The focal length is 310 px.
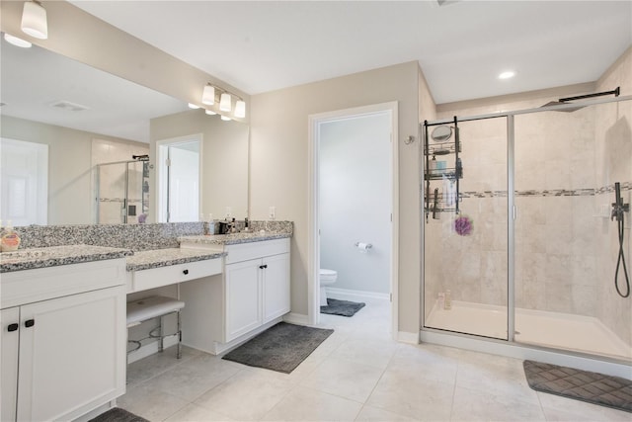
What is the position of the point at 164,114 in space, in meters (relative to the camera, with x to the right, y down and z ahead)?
(-1.26, -0.81, 2.61)

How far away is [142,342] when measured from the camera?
2461 mm

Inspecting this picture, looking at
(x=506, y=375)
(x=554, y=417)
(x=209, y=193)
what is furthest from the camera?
(x=209, y=193)

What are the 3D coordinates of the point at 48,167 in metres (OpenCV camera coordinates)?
(-1.66, -0.27, 1.95)

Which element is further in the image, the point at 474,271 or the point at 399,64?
the point at 474,271

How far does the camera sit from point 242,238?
2.68 m

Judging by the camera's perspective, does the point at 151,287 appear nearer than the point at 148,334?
Yes

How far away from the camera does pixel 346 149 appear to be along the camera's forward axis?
4.36m

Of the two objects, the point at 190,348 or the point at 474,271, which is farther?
the point at 474,271

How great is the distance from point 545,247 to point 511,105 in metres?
1.62

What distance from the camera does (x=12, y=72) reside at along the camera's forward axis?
5.86ft

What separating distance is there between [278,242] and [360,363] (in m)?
1.33

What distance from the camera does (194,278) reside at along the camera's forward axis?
225 centimetres

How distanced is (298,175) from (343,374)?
1874 millimetres

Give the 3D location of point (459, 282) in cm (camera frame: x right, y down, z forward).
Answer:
(170, 84, 370)

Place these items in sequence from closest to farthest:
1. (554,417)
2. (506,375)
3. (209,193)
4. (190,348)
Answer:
(554,417) → (506,375) → (190,348) → (209,193)

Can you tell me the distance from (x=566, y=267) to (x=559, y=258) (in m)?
0.10

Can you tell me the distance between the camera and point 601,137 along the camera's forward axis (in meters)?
2.88

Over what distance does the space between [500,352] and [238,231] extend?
2.62m

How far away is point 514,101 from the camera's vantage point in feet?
11.6

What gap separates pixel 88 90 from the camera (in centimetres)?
213

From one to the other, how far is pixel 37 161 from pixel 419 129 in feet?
9.11

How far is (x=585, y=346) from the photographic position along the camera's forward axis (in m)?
2.49
